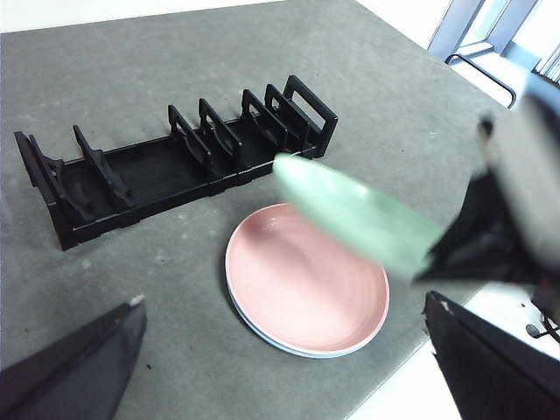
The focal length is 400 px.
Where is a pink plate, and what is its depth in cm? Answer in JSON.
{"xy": [318, 299], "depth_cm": 47.4}
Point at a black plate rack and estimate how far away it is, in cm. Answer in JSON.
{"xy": [98, 192], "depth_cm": 50.0}
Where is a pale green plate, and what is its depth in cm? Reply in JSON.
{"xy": [354, 203], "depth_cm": 40.4}
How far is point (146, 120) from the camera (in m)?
0.62
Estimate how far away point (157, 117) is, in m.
0.62
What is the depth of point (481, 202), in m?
0.29
